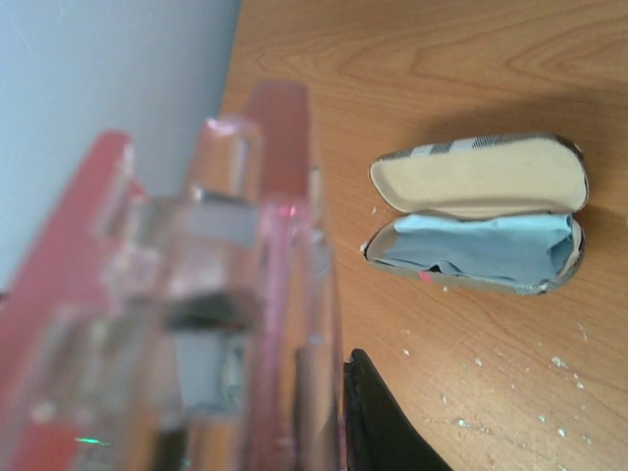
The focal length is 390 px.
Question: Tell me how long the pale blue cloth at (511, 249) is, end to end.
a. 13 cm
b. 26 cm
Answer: a

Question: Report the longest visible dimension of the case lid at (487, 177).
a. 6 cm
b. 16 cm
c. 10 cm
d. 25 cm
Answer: b

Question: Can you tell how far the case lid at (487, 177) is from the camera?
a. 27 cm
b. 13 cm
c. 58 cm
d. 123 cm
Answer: a

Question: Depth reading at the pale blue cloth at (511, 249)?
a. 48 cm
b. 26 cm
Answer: b

